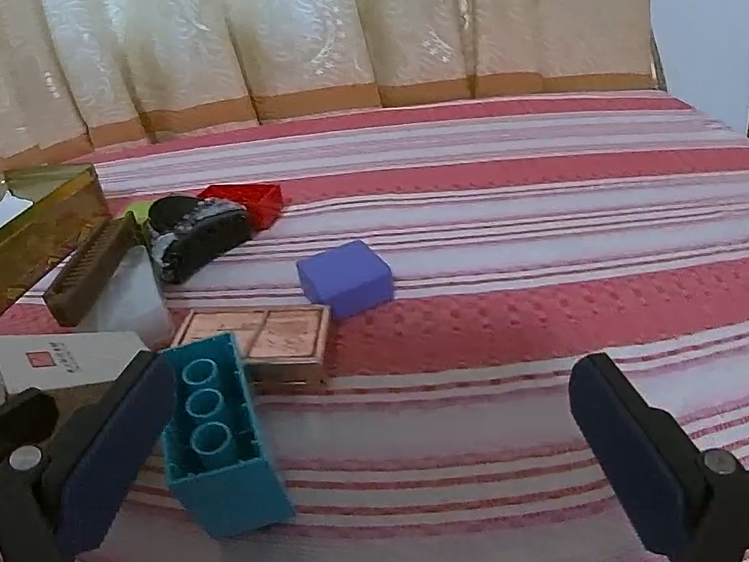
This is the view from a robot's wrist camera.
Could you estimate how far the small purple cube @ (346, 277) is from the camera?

0.238m

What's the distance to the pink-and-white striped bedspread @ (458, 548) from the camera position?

0.125m

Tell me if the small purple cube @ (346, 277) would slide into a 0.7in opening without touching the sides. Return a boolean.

False

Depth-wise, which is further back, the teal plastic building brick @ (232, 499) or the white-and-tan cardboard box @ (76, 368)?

The white-and-tan cardboard box

